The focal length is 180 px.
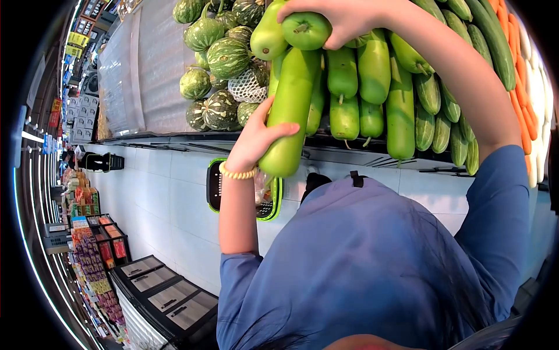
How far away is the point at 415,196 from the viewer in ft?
3.60

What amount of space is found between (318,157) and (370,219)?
1.16m

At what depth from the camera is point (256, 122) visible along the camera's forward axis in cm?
26.4

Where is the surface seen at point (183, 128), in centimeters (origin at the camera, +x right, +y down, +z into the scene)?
(-42.4, -16.6, 62.6)

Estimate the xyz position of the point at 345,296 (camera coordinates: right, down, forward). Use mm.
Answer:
(59, 131, 145)

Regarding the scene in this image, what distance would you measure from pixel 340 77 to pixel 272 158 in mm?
199

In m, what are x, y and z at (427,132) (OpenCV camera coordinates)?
(0.307, -0.081, 0.301)

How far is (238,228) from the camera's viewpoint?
0.989ft

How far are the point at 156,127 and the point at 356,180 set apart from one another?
2.927 ft

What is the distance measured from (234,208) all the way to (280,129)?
151 millimetres

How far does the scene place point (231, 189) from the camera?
0.27 m

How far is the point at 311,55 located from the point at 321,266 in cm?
35.2

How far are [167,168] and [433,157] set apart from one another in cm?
242.3

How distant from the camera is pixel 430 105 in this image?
0.26m

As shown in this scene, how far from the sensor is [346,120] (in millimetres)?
346

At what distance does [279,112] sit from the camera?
0.28 meters

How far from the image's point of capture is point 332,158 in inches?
51.88

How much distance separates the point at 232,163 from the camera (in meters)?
0.27
